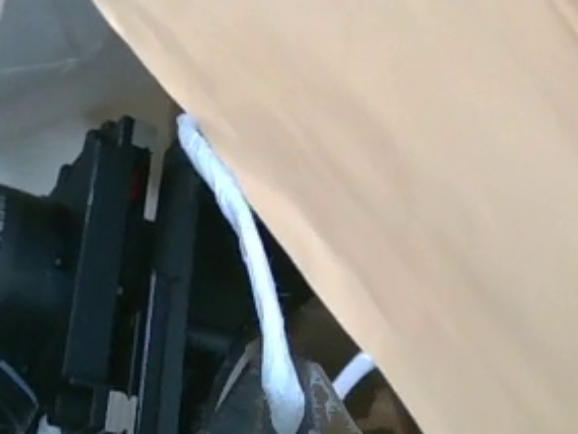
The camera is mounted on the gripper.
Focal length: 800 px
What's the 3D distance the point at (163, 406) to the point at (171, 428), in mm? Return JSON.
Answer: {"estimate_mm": 5}
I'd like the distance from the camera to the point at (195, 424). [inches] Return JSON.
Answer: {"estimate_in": 7.5}
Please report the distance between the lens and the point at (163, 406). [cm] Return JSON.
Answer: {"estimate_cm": 17.8}
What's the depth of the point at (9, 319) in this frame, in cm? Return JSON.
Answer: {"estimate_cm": 18.5}
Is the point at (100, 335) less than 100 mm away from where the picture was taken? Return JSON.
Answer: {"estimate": false}
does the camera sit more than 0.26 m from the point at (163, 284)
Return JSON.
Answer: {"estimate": false}
